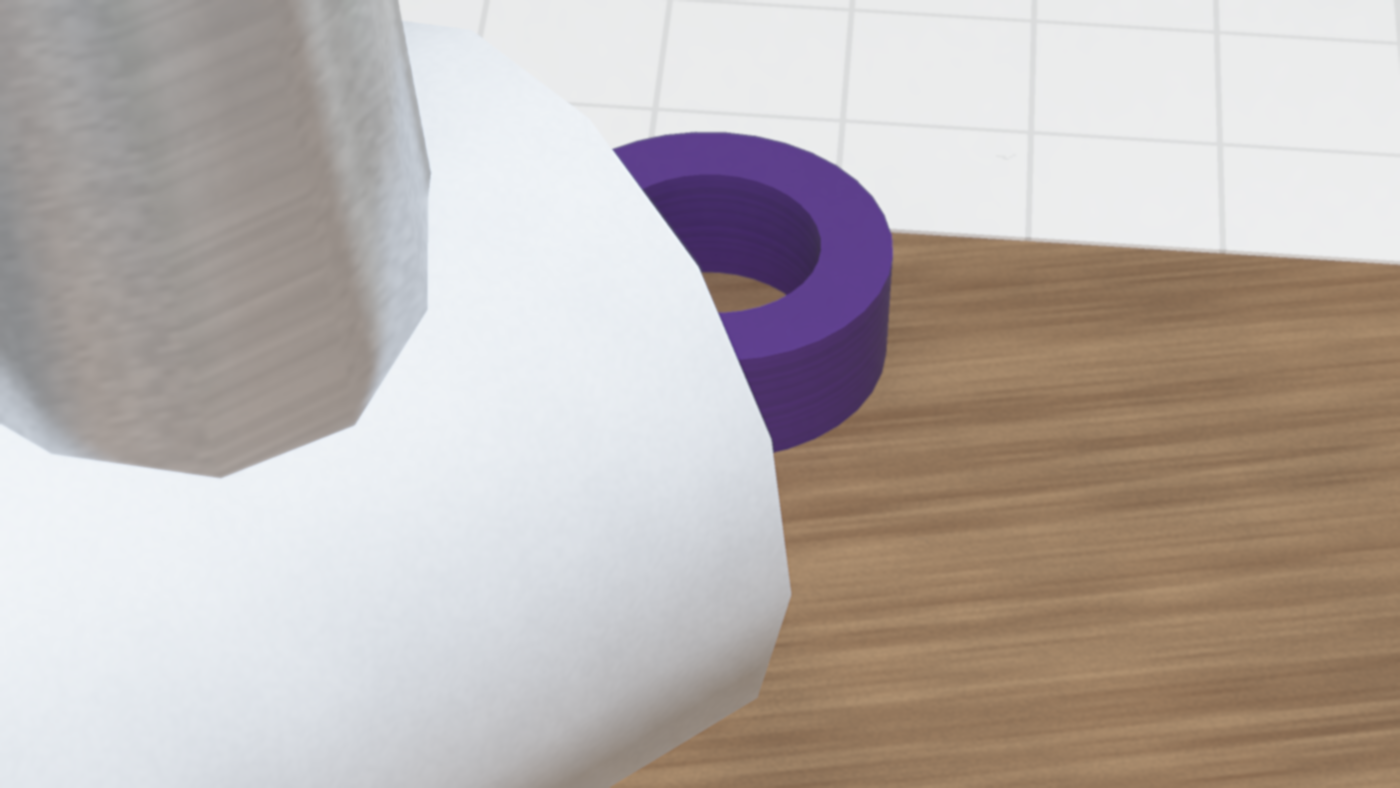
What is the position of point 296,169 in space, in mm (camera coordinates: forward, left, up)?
(351, 33, 19)

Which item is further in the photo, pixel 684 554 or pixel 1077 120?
pixel 1077 120

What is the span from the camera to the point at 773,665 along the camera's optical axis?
0.58m

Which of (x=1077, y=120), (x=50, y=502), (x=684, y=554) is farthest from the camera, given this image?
(x=1077, y=120)

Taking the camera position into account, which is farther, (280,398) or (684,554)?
(684,554)

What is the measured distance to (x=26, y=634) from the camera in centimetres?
34.6

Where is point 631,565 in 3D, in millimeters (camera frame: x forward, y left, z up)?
(379, 6, -15)

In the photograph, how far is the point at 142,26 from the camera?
1.107 feet

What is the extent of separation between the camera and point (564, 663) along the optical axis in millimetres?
378

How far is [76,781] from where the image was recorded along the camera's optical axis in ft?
1.14

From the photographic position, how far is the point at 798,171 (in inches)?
24.90

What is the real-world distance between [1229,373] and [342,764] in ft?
0.95

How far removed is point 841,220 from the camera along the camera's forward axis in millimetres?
624

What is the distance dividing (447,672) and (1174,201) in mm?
310

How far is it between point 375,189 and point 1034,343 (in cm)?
28.3

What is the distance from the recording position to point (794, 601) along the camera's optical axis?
59.1cm

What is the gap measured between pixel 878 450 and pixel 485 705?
0.25 meters

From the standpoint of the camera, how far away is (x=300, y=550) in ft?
1.18

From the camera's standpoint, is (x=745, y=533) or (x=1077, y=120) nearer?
(x=745, y=533)

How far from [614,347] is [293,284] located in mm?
35

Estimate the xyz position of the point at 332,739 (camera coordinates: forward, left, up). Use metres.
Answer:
(0.362, 0.031, -0.030)

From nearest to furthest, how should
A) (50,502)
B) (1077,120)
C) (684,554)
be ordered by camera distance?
(50,502), (684,554), (1077,120)
